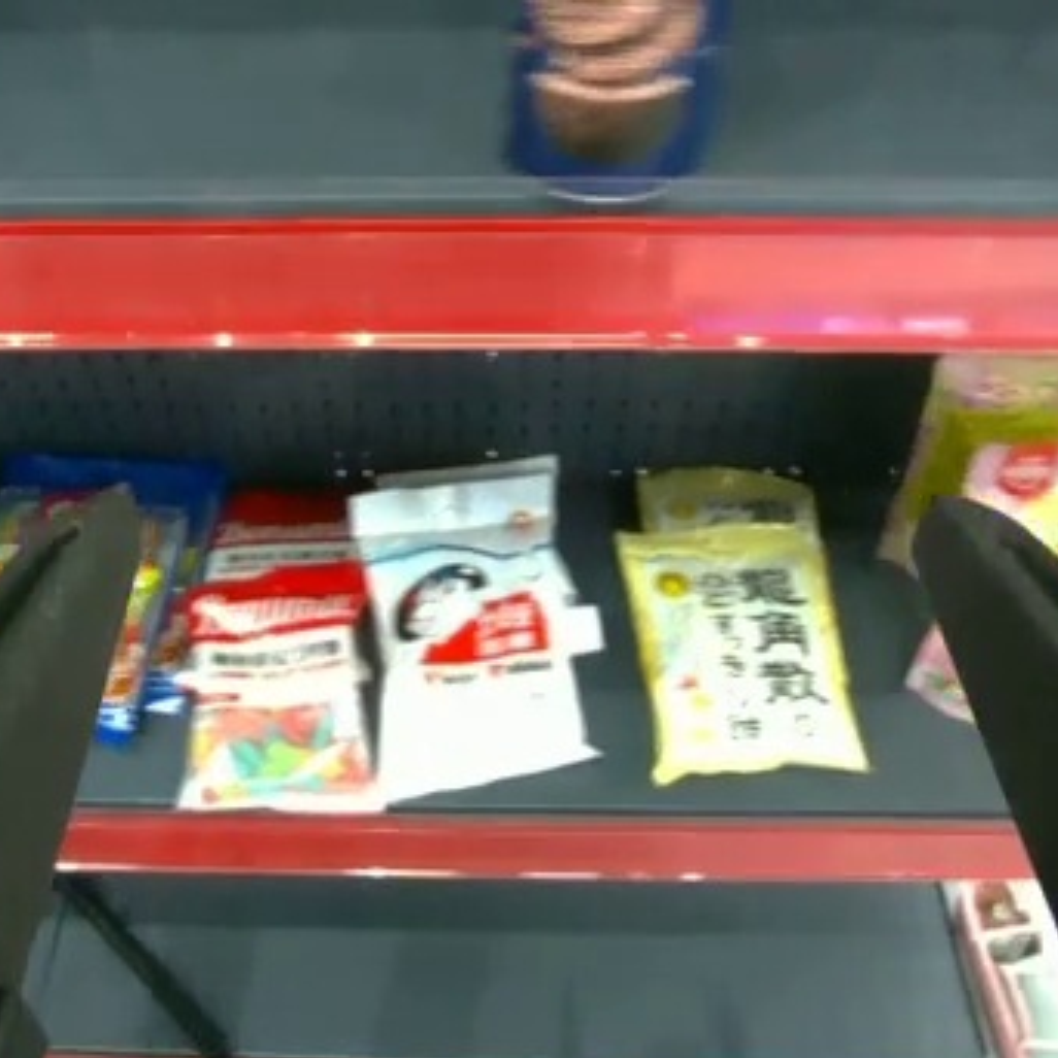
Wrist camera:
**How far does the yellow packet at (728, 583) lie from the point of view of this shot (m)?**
0.704 m.

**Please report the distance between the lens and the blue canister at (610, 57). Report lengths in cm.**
28.0 cm.

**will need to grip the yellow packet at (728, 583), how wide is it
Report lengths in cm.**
13.0 cm.

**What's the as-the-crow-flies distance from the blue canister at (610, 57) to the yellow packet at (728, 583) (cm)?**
47.5 cm.

